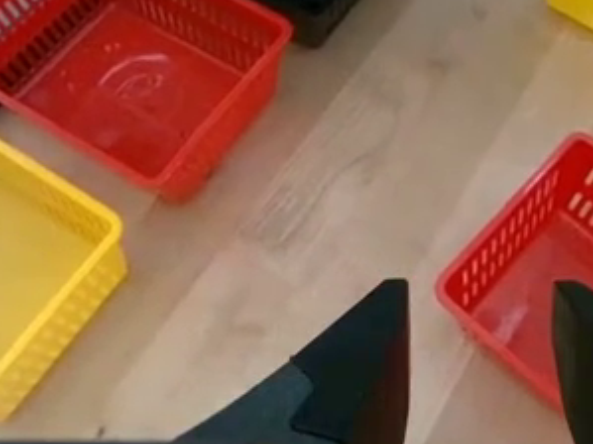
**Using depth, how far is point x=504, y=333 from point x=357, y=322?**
approx. 246 mm

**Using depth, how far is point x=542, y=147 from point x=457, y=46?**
approx. 85 mm

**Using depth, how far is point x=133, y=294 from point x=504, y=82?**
approx. 238 mm

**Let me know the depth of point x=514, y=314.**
approx. 315 mm

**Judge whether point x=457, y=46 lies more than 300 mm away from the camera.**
yes

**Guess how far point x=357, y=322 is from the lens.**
approx. 88 mm

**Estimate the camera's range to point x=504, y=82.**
approx. 370 mm

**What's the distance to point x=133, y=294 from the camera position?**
approx. 345 mm

